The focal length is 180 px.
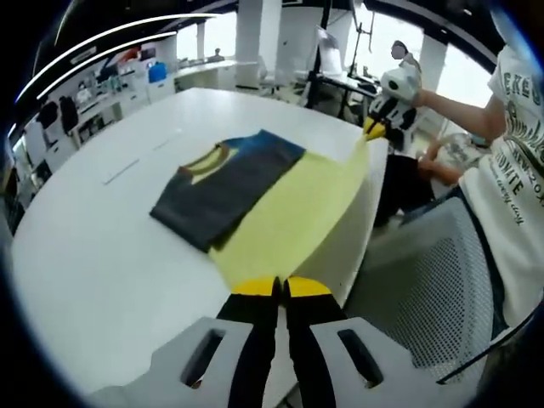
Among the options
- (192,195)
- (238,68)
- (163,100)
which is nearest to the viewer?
(192,195)

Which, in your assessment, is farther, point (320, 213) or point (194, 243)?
point (320, 213)

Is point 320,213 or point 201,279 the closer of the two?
point 201,279

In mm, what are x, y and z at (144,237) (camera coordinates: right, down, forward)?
(-228, 62, 238)

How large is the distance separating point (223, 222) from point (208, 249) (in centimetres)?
5.0

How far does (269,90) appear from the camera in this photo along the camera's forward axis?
9.616ft

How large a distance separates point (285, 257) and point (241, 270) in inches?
2.46

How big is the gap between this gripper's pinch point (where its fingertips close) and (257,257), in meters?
0.12

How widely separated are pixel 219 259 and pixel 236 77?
368.1 centimetres

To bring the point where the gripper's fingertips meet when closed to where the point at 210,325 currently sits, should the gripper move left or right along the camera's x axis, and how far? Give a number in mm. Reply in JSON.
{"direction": "left", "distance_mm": 25}

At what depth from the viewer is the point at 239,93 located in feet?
2.50

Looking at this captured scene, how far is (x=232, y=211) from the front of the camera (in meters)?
0.29

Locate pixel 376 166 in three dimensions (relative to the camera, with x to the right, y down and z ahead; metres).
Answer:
(0.260, -0.092, 0.427)

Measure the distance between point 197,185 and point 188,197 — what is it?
0.03 metres

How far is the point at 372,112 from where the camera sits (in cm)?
31.7

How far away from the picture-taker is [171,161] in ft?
1.23

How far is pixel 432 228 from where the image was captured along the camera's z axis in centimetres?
16.9

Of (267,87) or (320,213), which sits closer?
(320,213)

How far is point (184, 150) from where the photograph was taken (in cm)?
40.8

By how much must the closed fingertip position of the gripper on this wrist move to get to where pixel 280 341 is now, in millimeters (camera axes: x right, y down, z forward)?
(4, 116, 41)

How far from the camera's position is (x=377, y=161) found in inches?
17.46

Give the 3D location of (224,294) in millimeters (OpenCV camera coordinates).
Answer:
(-71, 121, 202)

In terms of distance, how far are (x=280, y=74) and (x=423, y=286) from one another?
428.3 centimetres

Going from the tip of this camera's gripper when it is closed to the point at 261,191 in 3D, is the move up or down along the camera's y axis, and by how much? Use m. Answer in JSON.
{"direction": "up", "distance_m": 0.067}

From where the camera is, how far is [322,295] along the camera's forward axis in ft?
0.28

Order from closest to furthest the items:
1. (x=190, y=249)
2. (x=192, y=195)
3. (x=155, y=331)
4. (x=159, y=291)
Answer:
(x=155, y=331) < (x=159, y=291) < (x=190, y=249) < (x=192, y=195)

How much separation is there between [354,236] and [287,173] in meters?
0.18
